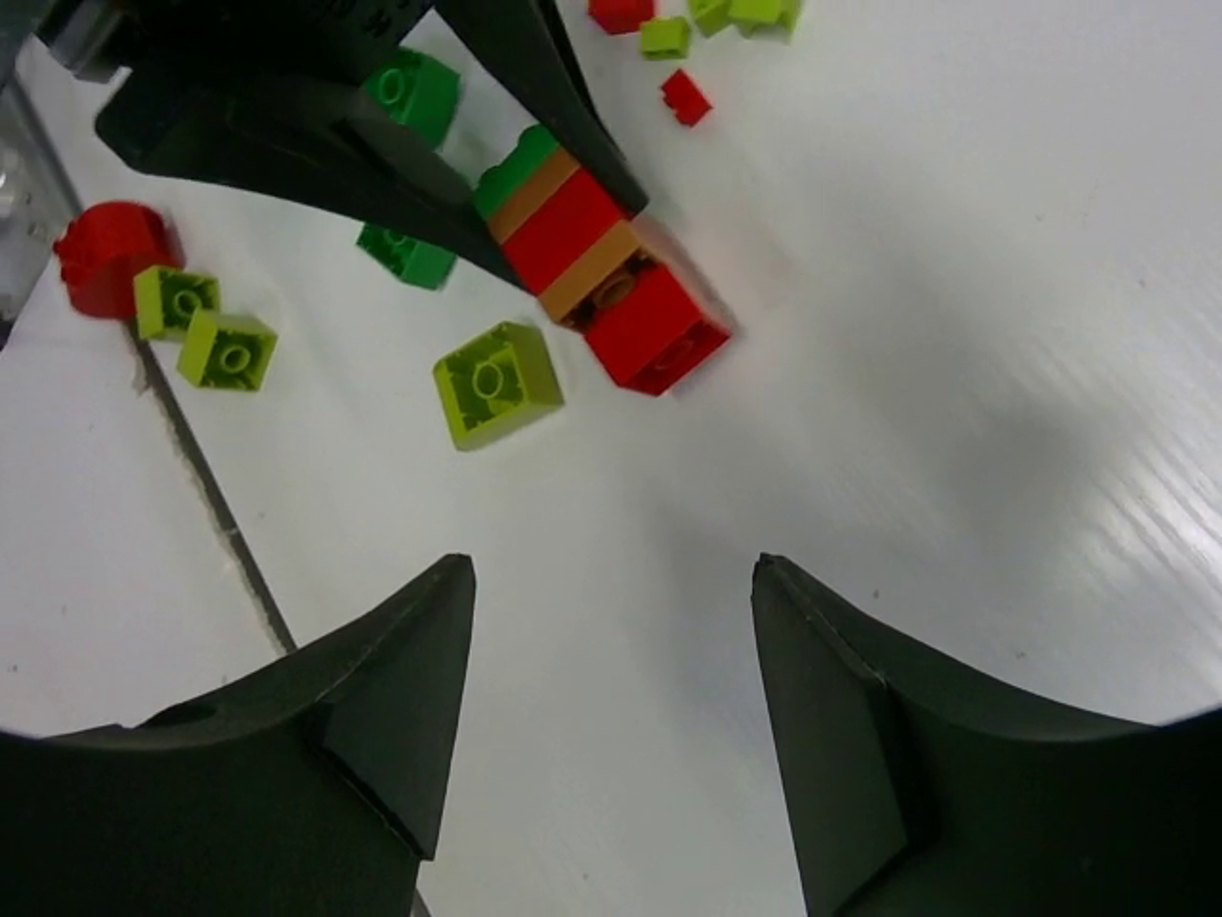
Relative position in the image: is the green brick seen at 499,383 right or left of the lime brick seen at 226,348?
right
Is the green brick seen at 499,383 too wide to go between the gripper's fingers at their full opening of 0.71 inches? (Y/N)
Y
